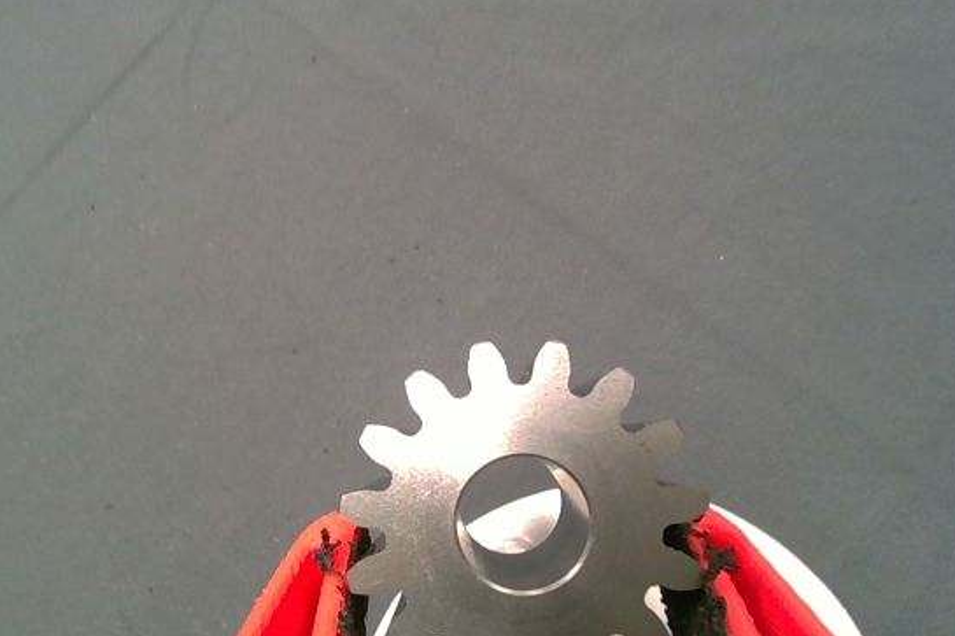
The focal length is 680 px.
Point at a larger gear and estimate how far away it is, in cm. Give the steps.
Location: (523, 628)
Opposite edges: (382, 591), (666, 462)
Size in pixels = sqrt((666 - 382)^2 + (591 - 462)^2) = 312 px
Physical size ≈ 3.6 cm
Distance from the camera = focal length * physical size / size in pixels = 680 * 3.6 / 312 = 7.8 cm
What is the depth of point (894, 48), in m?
0.212
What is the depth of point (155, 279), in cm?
21.5
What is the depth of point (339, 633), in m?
0.072
